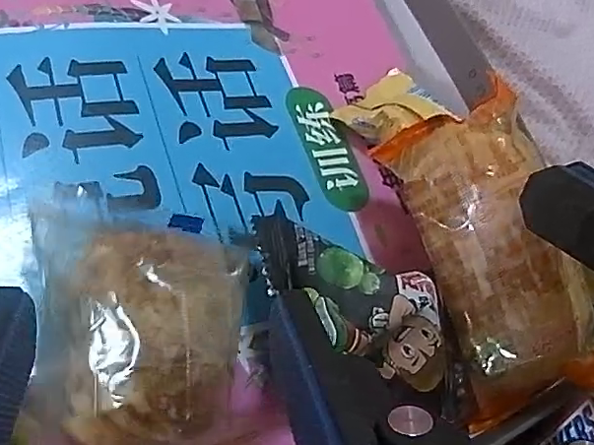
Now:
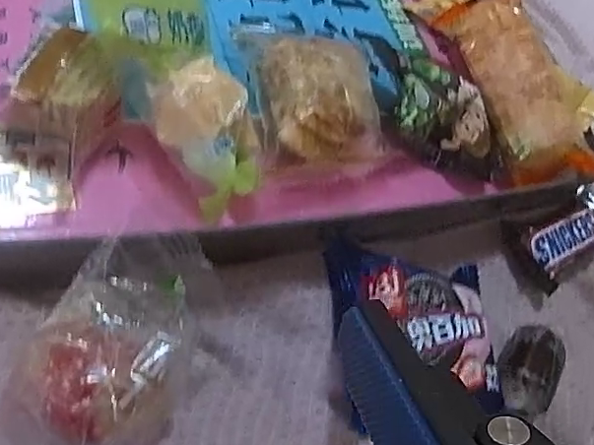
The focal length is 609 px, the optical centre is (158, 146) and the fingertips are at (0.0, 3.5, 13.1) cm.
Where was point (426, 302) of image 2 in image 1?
out of view
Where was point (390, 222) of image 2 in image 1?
out of view
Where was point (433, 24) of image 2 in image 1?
[376, 151]
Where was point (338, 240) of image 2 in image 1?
out of view
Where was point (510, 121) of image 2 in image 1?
[480, 322]
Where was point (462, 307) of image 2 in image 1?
out of view
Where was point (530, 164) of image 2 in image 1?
[505, 383]
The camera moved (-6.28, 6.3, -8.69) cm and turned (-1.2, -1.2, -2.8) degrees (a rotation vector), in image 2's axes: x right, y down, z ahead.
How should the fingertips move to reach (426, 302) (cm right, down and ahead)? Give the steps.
In image 1: out of view, so can't triangulate
Depth: about 18.5 cm
Right of the camera: about 9.0 cm
Down from the camera: about 5.2 cm
Offset = (right, down, depth) - fingertips = (9.0, 5.2, 18.5) - (0.0, 3.5, 13.1) = (9.0, 1.7, 5.4) cm
If I closed now, would that point be between the fingertips? no
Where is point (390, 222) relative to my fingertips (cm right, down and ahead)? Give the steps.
In image 1: out of view, so can't triangulate
Depth: about 20.0 cm
Right of the camera: about 8.1 cm
Down from the camera: about 2.7 cm
Offset = (right, down, depth) - fingertips = (8.1, 2.7, 20.0) - (0.0, 3.5, 13.1) = (8.1, -0.8, 6.9) cm
If I closed now, would that point be between the fingertips? no
